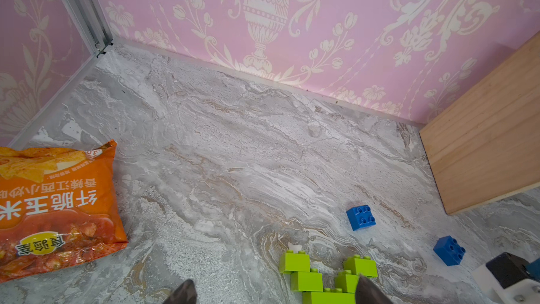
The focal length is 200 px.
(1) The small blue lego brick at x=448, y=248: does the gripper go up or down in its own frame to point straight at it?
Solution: down
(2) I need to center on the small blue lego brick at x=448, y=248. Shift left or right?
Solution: right
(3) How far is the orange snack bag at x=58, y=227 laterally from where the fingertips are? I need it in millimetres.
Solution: 220 mm to the left
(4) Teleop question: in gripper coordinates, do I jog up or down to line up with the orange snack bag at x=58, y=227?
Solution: down
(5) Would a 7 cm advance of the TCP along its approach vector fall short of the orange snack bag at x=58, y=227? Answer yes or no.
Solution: yes
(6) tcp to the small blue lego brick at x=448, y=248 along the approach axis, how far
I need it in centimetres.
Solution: 17.7 cm
